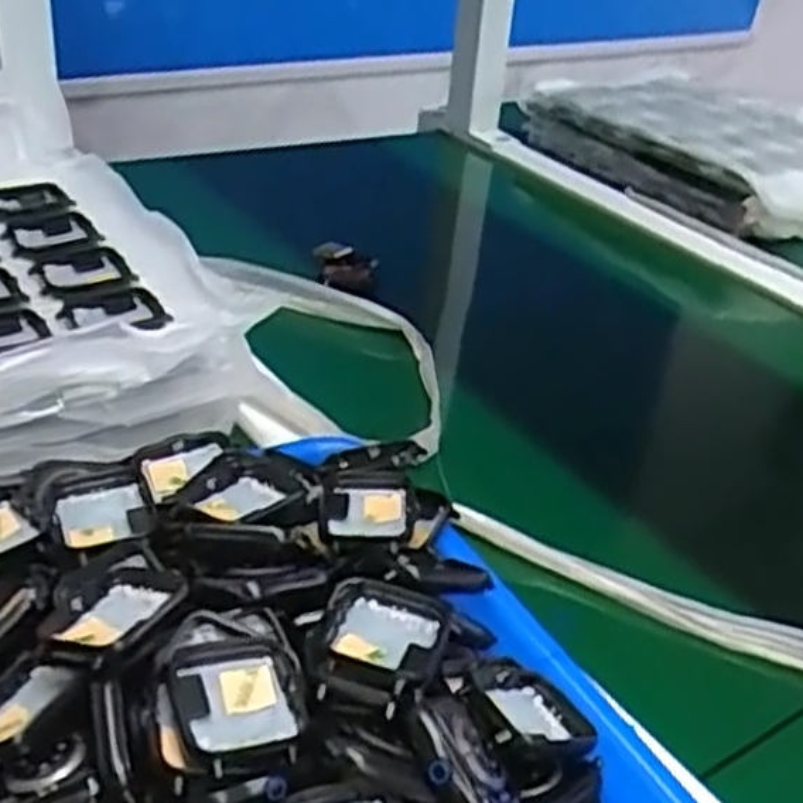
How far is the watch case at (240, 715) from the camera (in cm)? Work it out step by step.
Opposite edges: (158, 708), (305, 709)
Physical size ≈ 4.5 cm
Size in the image = √((305 - 158)² + (709 - 708)²) = 147 px
Focal length ≈ 1010 px
Depth = focal length × physical size / size in the image = 1010 × 4.5 / 147 = 30.9 cm
